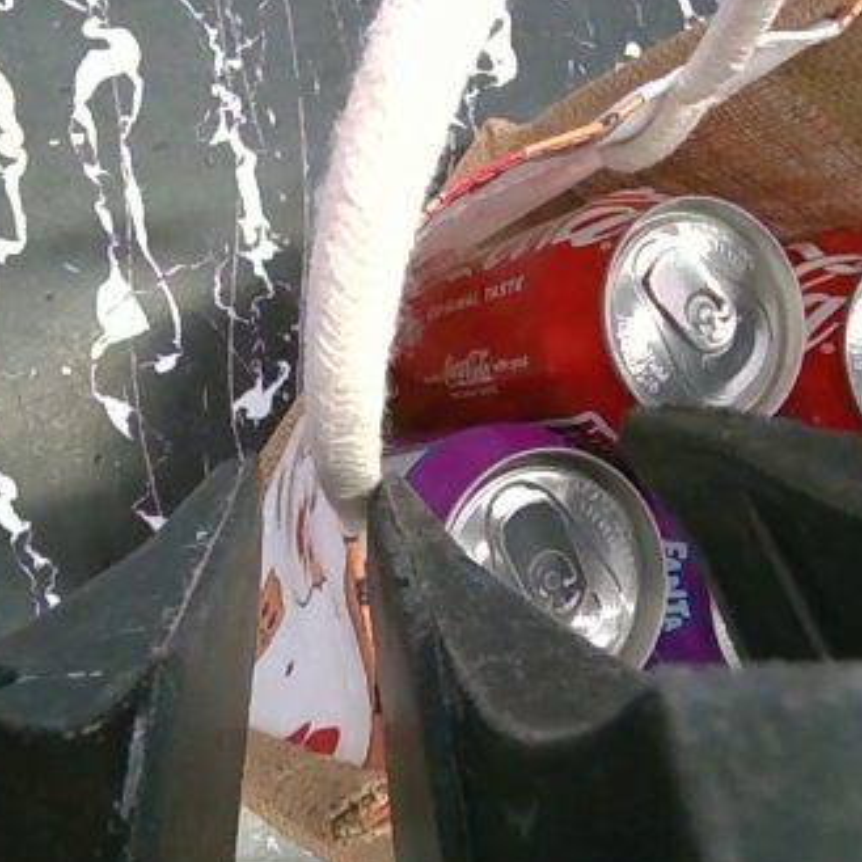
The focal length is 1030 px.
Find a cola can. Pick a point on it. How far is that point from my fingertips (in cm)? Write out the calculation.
Where the fingertips would meet: at (308, 491), depth ≈ 14.9 cm
Cola can: at (645, 299), depth ≈ 21.9 cm
Ahead = object depth - fingertip depth = 21.9 - 14.9 = 7.0 cm
Right of the fingertips ≈ 7.1 cm
Down from the fingertips ≈ -3.2 cm
Total distance = √(ahead² + right² + down²) = √(7.0² + 7.1² + (-3.2)²) = 10.5 cm
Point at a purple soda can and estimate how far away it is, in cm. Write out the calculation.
Location: (541, 512)
Opposite edges: (437, 438), (667, 602)
Size in the image = √((667 - 437)² + (602 - 438)²) = 282 px
True size ≈ 5.8 cm
Depth = focal length · true size / size in the image = 1030 · 5.8 / 282 = 21.2 cm
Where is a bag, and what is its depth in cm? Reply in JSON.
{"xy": [816, 116], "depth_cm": 22.7}
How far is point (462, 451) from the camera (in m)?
0.21
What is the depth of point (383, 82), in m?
0.10
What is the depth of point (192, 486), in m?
0.30
